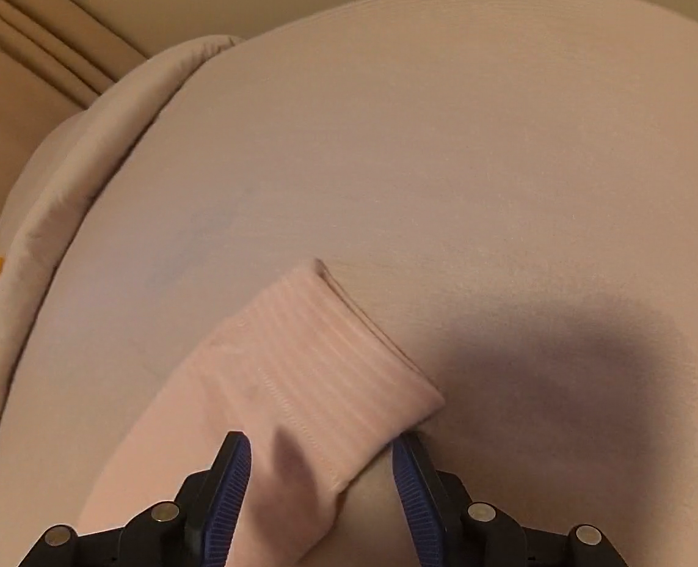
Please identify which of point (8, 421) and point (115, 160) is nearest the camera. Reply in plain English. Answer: Point (8, 421) is nearer.
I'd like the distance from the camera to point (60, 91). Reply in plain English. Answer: Close to 90.2cm.
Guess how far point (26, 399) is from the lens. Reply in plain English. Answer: Somewhere near 26.2cm.
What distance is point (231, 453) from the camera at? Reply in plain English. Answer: Maybe 9.1cm.
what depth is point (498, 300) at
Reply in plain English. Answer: I'd say 12.2cm.
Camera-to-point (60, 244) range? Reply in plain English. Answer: Approximately 43.3cm.
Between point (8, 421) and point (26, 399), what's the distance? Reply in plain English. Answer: Roughly 9.0cm in a straight line.
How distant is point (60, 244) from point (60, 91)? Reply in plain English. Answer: About 97.5cm.
